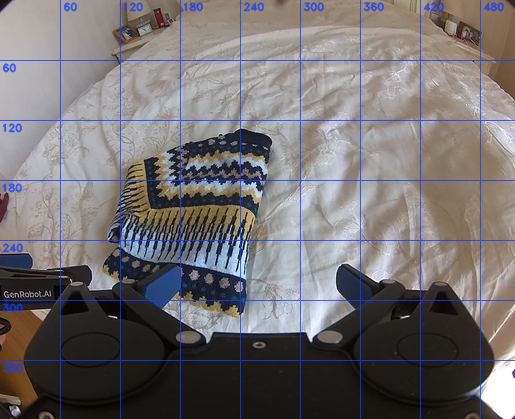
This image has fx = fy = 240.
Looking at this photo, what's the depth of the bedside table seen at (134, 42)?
~122.5 cm
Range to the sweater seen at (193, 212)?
~30.9 cm
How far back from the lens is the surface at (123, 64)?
~75.8 cm
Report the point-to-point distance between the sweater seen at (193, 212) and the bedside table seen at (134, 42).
~173.1 cm
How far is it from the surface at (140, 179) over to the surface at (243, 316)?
~26.9 cm
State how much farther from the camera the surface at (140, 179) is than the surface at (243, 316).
~9.0 cm
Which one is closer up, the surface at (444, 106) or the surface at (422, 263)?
The surface at (422, 263)
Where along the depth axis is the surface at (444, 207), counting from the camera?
~28.4 cm
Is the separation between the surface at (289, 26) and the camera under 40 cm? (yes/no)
No
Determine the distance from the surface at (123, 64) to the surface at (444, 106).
~115.7 cm
